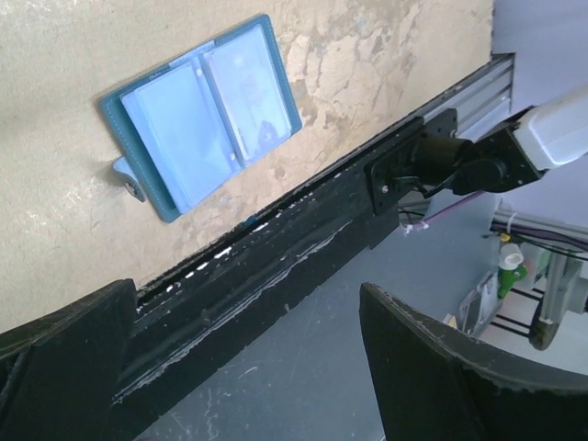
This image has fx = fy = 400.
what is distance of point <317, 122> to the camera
0.399 meters
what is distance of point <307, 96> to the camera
0.381 meters
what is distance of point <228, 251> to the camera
0.355 meters
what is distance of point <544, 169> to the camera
0.398 meters
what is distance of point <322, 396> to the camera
0.526 meters
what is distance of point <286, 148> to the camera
0.379 meters
